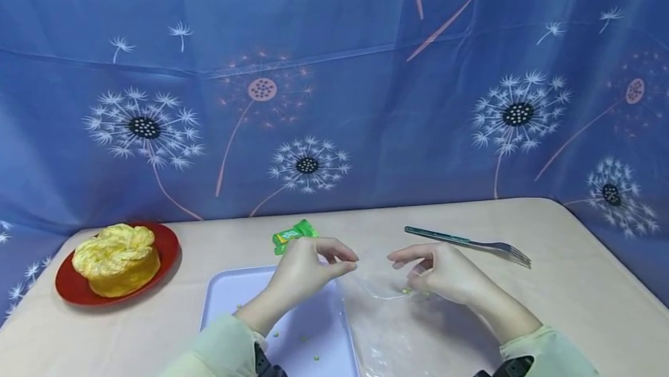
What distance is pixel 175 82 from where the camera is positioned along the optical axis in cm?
50.7

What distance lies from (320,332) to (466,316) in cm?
21.8

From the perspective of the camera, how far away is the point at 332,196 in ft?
2.423

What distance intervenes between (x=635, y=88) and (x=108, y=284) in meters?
0.882

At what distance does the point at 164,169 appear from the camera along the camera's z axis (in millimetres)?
642

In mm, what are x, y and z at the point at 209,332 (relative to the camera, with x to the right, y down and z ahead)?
(-135, 170, 416)

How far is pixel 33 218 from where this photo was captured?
0.659 metres

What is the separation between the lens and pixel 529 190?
82.1cm

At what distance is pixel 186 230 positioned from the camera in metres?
0.778

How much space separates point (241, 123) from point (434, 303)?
43.2 centimetres

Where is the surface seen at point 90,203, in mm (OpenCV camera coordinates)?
(-456, 31, 678)

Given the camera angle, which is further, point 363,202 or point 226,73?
point 363,202

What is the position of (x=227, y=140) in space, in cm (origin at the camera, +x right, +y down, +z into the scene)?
(-17.5, -8.6, 59.6)

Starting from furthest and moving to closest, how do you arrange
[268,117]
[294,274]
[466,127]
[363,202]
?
1. [363,202]
2. [466,127]
3. [268,117]
4. [294,274]

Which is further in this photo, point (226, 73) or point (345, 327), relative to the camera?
point (345, 327)

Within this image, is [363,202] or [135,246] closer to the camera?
[135,246]

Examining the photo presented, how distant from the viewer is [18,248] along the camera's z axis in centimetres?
62.7

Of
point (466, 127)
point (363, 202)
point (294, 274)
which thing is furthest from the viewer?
point (363, 202)

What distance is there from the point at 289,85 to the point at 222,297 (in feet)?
1.254

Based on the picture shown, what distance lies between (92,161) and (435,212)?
0.647 m

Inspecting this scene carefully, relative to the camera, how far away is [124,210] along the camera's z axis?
0.731 meters

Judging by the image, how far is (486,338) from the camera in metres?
0.570

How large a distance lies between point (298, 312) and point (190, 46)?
457 millimetres
